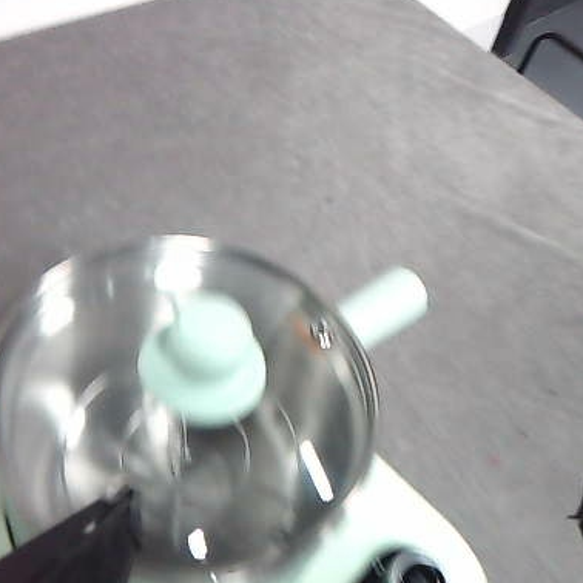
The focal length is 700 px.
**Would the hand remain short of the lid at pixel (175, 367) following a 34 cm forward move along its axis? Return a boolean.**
False

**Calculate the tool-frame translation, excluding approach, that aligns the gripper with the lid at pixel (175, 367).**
Left 0.073 m / down 0.033 m

